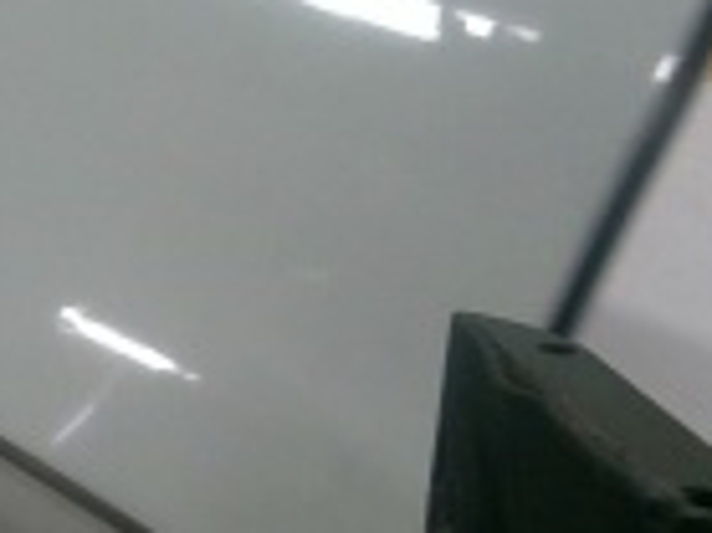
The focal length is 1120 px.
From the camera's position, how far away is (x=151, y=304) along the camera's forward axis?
18.1cm

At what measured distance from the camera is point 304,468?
0.171 m

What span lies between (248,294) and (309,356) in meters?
0.014

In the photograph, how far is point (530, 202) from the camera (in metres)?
0.171

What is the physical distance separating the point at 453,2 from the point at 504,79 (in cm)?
1.5

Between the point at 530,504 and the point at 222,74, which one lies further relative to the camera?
the point at 222,74

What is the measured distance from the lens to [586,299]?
0.553ft

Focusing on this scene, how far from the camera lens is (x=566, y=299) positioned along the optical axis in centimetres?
16.8

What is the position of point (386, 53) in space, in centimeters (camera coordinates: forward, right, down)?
(17.9, 0.4, -3.2)

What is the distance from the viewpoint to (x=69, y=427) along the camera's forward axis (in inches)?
7.11

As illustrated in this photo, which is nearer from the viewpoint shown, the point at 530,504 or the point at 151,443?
the point at 530,504

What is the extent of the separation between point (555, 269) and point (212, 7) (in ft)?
0.228

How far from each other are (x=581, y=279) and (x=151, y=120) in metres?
0.072

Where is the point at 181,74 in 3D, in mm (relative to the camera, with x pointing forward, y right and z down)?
(187, -29, -32)

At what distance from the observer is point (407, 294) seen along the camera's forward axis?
172mm

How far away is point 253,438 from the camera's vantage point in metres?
0.173

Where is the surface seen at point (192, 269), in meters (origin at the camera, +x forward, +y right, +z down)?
(0.180, -0.027, 0.000)

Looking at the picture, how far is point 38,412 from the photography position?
18.2cm

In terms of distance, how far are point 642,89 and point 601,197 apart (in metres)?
0.016

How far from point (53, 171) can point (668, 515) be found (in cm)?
13.8
